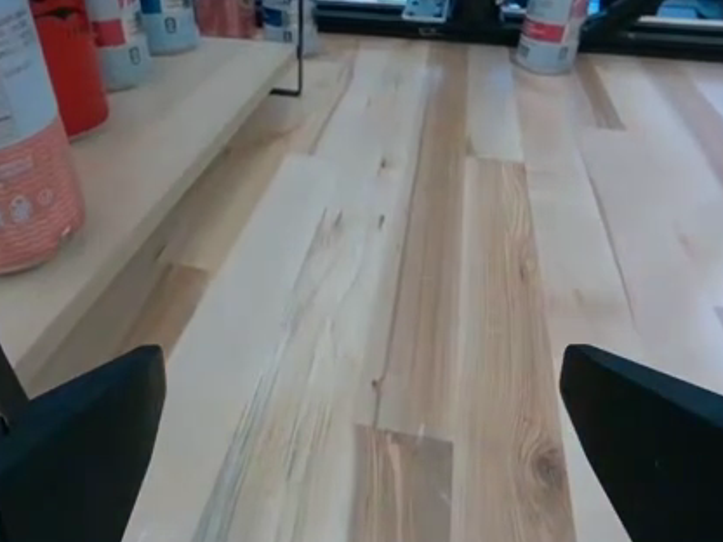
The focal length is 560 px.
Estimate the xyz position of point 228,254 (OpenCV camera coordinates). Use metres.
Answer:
(-0.077, -0.010, 0.320)

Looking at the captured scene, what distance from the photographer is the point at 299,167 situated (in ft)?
1.333

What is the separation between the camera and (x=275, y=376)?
0.826ft

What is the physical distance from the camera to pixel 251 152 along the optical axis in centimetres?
42.1

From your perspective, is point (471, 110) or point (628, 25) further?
point (628, 25)

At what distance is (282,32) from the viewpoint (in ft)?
1.869

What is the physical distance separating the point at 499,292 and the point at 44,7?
0.934ft

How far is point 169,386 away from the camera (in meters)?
0.242

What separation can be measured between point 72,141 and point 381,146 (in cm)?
22.2

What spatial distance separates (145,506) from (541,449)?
6.12 inches

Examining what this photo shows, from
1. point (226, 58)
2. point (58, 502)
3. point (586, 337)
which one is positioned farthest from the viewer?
point (226, 58)

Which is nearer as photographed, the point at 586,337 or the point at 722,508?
the point at 722,508

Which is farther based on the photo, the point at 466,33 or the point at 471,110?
the point at 466,33

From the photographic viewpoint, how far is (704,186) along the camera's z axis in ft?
1.390

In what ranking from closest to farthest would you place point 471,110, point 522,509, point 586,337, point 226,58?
point 522,509
point 586,337
point 226,58
point 471,110

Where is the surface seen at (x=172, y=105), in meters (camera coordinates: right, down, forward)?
(-0.128, -0.113, 0.372)

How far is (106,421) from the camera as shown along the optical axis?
0.079 metres

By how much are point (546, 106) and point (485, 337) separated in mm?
323

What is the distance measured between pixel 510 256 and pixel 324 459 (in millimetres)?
176

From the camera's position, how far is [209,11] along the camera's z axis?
57.8 centimetres

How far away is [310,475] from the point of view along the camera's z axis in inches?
8.43

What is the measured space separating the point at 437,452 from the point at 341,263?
0.129m

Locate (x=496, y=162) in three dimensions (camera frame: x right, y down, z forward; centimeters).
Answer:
(10.0, -8.2, 43.3)
